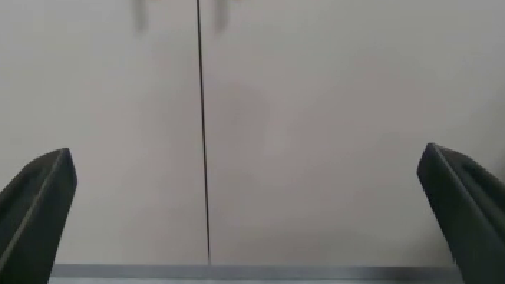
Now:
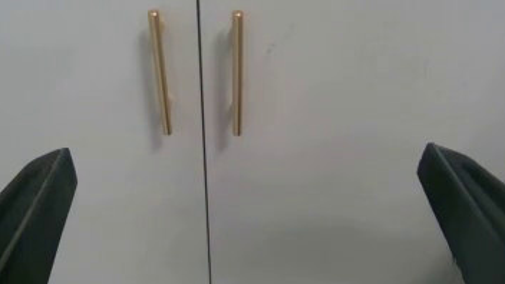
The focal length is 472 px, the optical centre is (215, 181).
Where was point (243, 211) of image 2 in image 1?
[246, 119]
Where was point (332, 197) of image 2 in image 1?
[352, 98]
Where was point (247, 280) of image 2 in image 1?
[250, 215]
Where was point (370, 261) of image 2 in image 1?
[394, 189]
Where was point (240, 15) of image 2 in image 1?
out of view
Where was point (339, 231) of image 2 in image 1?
[359, 148]
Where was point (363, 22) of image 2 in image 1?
out of view
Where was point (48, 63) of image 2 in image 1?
out of view
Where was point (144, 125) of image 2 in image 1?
out of view
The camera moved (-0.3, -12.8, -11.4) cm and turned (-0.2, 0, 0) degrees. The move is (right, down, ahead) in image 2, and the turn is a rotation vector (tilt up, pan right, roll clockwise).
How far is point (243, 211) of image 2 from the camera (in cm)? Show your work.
In image 1: (246, 119)
Lens distortion: small
Corrected for the turn = (246, 119) rotated by (0.2, 0, 0) degrees = (246, 117)
Disparity in y = 117 - 211 = -94 px
Pixels from centre = 117 - 181 = -64 px
Depth = (focal length * move down - pixels from centre * move ahead) / disparity = (472 * (-12.8) - (-64) * (-11.4)) / (-94) = (-6041.6 - 729.6) / (-94) = -6771.2 / (-94) = 72.0 cm
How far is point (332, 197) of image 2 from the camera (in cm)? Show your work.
In image 1: (352, 98)
Lens distortion: small
Corrected for the turn = (352, 98) rotated by (0.2, 0, 0) degrees = (352, 96)
Disparity in y = 96 - 197 = -101 px
Pixels from centre = 96 - 181 = -85 px
Depth = (focal length * move down - pixels from centre * move ahead) / disparity = (472 * (-12.8) - (-85) * (-11.4)) / (-101) = (-6041.6 - 969) / (-101) = -7010.6 / (-101) = 69.4 cm
